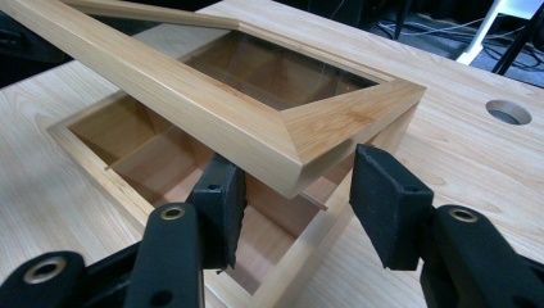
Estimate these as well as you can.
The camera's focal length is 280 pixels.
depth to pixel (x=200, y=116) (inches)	4
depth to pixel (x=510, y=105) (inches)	14
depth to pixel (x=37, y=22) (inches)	6
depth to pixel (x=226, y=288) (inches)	6
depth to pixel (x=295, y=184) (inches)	3
